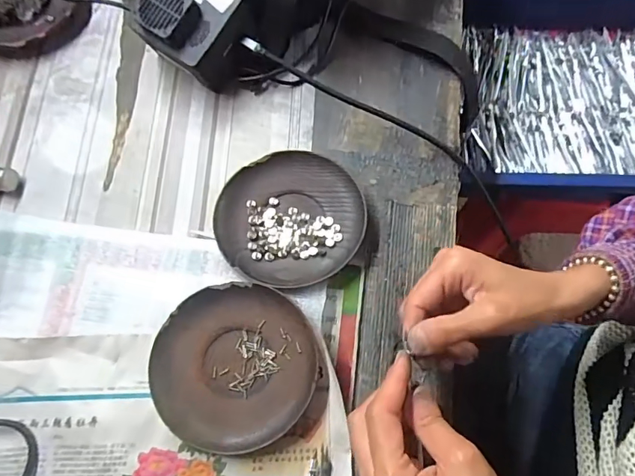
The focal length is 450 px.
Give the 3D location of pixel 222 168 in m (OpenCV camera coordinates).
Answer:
(-0.080, -0.059, 0.401)

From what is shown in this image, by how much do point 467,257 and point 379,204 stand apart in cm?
11.0

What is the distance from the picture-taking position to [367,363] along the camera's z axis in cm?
33.3

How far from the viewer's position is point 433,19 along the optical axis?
432 mm

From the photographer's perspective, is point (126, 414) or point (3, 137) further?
point (3, 137)

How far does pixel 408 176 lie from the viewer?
382 mm

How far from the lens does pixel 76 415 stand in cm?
32.4

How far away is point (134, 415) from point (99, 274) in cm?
11.5

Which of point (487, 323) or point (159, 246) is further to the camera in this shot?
point (159, 246)

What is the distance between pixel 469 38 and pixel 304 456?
0.519 m

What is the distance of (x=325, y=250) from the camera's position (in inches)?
13.93

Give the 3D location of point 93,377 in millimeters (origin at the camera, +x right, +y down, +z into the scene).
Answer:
(-161, 103, 334)

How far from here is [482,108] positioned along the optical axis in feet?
1.741

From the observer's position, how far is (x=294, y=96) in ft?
1.369

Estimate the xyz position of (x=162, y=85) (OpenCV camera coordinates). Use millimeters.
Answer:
(-136, -135, 428)

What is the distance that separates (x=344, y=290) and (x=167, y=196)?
6.65 inches

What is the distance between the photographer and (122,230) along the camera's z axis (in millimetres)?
379

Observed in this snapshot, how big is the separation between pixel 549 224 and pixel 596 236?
0.814 feet

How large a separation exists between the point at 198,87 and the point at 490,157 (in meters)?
0.320

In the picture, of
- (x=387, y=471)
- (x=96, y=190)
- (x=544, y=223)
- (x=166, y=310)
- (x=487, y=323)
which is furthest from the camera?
(x=544, y=223)

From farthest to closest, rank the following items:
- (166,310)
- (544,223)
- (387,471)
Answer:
(544,223)
(166,310)
(387,471)

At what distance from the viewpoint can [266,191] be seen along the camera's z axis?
1.241 ft
